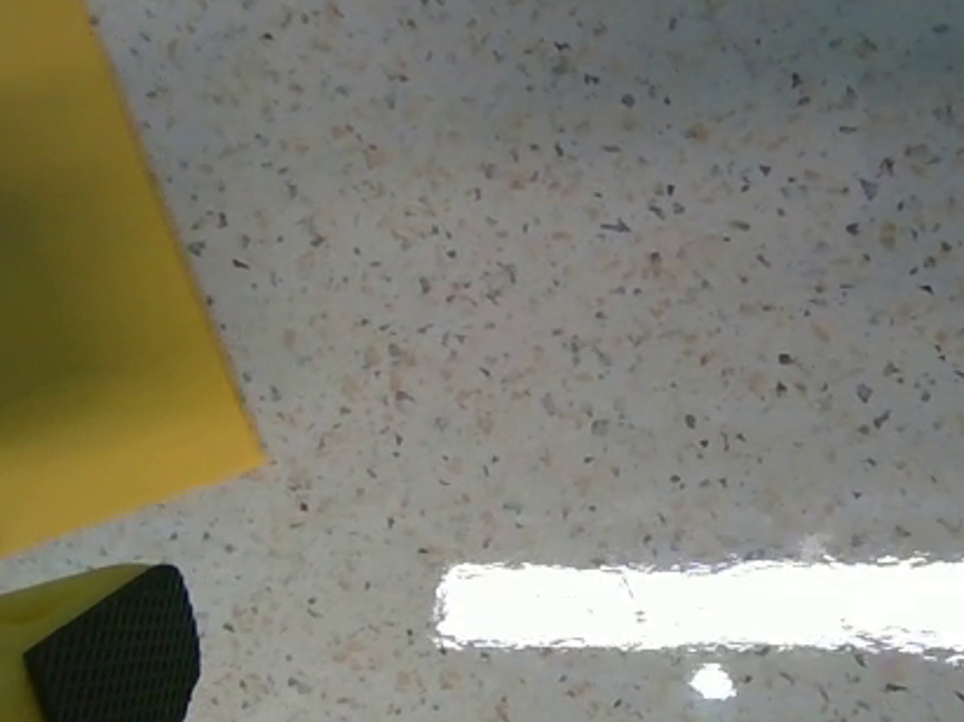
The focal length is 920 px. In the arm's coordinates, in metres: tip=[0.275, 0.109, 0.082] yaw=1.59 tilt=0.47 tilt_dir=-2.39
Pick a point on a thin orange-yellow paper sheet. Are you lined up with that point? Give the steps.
Thin orange-yellow paper sheet: pixel (38, 329)
Where the gripper would land: (765, 415)
Offset right in the picture ≈ -0.174 m
Offset up in the picture ≈ 0.007 m
Picture right, in the arm's axes = (cos(yaw), sin(yaw)) = (cos(1.59), sin(1.59)) = (-0.019, 1.000)
Picture up, in the arm's axes = (-sin(yaw), cos(yaw)) = (-1.000, -0.019)
Move = offset right * picture right + offset up * picture up = -0.174 * (-0.019, 1.000) + 0.007 * (-1.000, -0.019) = (-0.004, -0.174) m
Target = tip + move = (0.275, 0.109) + (-0.004, -0.174) = (0.271, -0.065) m
Distance to move = sqrt((-0.004)^2 + (-0.174)^2) = 0.174 m
Lined up (within 0.02 m)? 0.174 >= 0.02, so no
